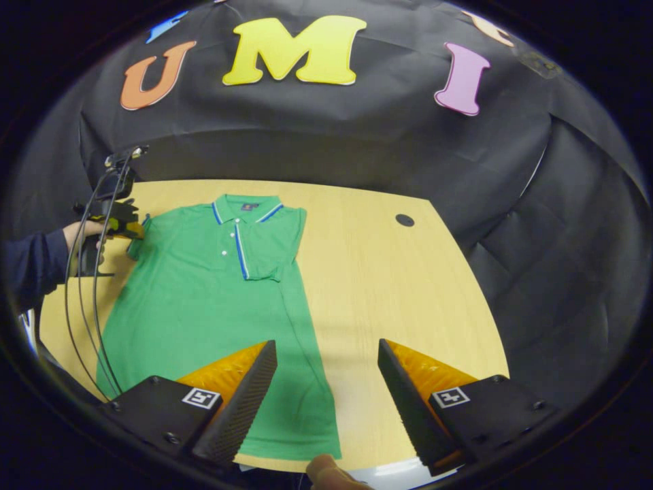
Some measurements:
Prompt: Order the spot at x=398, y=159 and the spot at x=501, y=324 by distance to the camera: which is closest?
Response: the spot at x=398, y=159

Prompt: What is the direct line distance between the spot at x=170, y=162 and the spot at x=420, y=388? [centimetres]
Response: 80.7 centimetres

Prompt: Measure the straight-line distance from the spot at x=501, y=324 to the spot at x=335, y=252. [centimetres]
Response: 87.1 centimetres

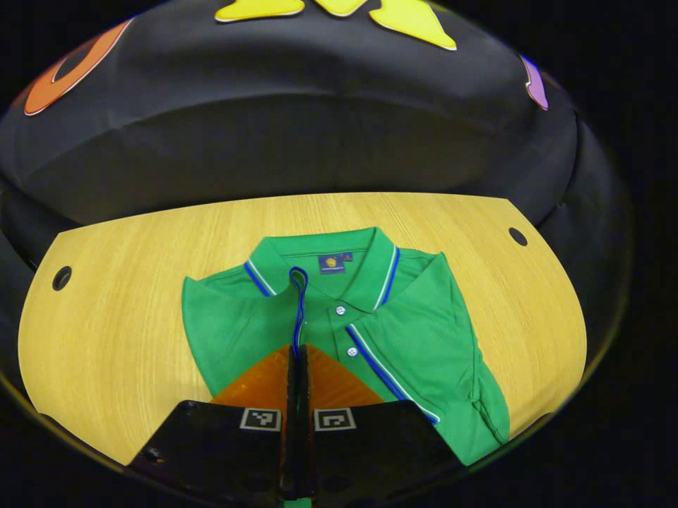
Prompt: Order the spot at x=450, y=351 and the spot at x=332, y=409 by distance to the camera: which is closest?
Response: the spot at x=332, y=409

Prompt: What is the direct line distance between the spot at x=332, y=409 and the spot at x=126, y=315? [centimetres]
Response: 24.9 centimetres

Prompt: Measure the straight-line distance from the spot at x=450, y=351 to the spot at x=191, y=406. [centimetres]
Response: 21.2 centimetres

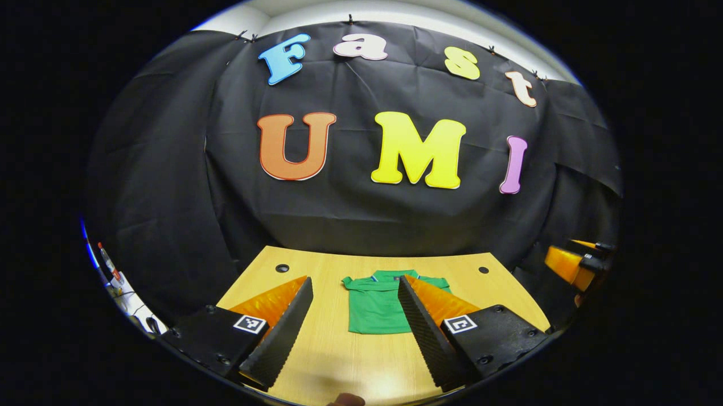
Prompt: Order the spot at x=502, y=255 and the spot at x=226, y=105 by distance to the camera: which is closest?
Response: the spot at x=226, y=105

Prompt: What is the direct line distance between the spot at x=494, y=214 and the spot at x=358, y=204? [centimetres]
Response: 57.4 centimetres

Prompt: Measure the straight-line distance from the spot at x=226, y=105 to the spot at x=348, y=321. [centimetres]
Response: 97.6 centimetres

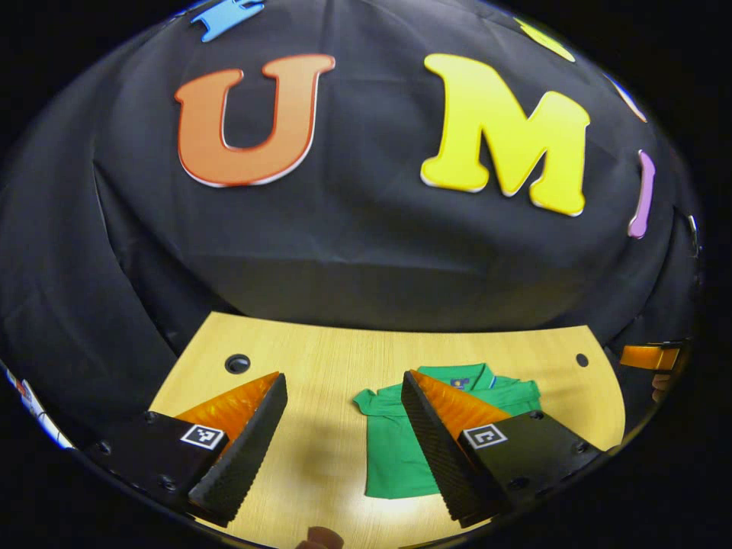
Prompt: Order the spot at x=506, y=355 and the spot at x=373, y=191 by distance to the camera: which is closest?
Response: the spot at x=373, y=191

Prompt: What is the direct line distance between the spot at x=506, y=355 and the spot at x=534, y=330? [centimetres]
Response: 13.7 centimetres

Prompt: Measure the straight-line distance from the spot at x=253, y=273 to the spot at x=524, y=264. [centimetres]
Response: 48.2 centimetres

